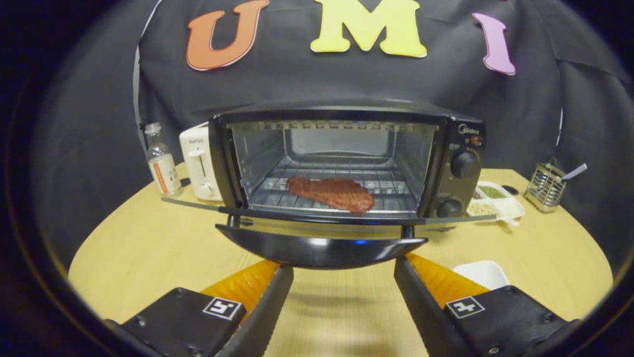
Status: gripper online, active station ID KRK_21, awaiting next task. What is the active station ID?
KRK_21
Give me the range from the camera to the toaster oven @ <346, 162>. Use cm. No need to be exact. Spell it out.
forty-four centimetres
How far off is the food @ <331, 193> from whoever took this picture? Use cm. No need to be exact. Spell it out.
twenty-nine centimetres
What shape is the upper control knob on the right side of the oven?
Round
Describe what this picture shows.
A gripper's two fingers reach toward an open black toaster oven with a piece of meat on its rack, on a wooden table with a bottle, a white toaster and small containers around it.
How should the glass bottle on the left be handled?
Grip it gently and keep it upright.
